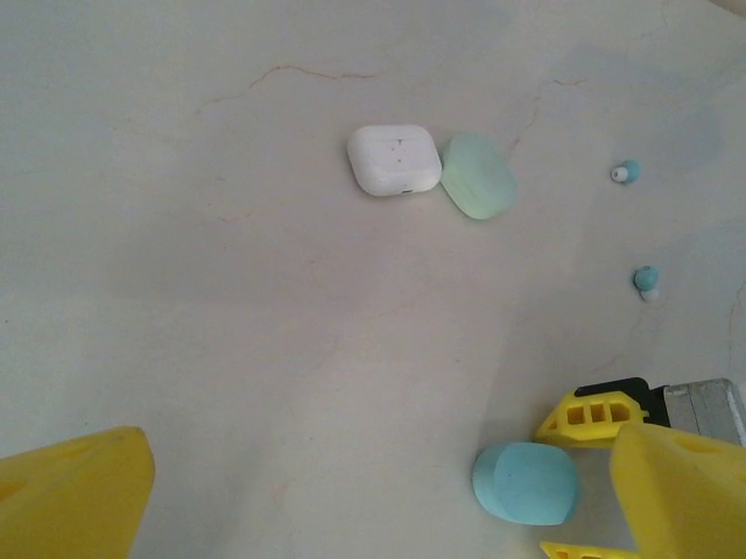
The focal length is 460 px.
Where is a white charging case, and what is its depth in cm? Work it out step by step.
Pixel: (394, 160)
Endpoints: (390, 125), (398, 194)
Size in the image = √((398 - 390)² + (194 - 125)²) = 69 px
Real size ≈ 4.2 cm
Distance from the camera = focal length · real size / size in the image = 460 · 4.2 / 69 = 28.0 cm
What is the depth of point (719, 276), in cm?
41.4
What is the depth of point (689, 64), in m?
0.524
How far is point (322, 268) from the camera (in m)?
0.254
